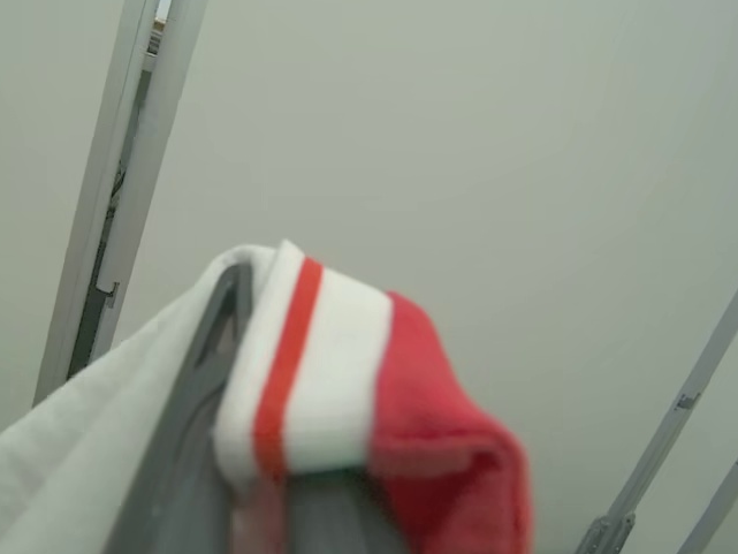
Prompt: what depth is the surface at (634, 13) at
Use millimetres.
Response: About 753 millimetres from the camera.

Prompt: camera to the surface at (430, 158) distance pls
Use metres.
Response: Looks like 0.709 metres.

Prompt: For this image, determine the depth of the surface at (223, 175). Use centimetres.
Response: 60.3 centimetres from the camera.

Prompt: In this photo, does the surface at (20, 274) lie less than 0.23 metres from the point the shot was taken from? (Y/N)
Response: N

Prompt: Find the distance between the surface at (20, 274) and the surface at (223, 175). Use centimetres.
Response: About 24.5 centimetres.

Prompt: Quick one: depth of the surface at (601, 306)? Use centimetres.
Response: Maybe 95.9 centimetres.

